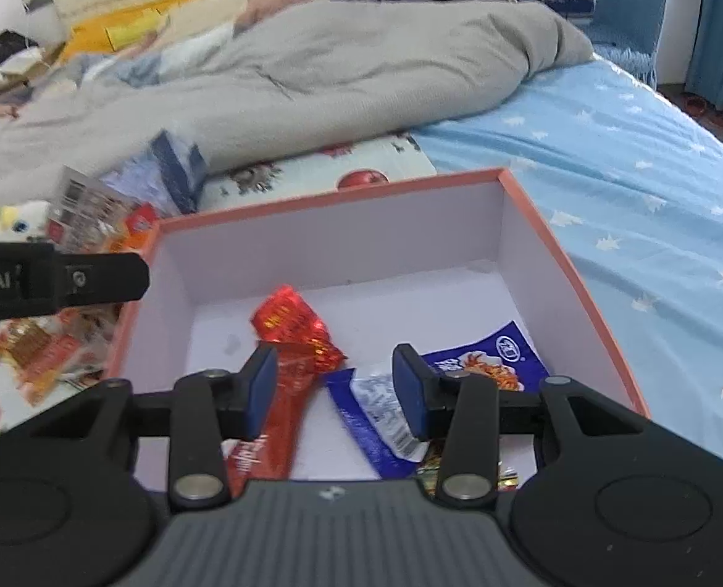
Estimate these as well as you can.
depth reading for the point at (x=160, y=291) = 0.389m
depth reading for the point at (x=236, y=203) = 0.590m
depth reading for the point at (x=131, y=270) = 0.137m
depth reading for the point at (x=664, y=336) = 0.376m
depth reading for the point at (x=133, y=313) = 0.334m
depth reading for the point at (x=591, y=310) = 0.280m
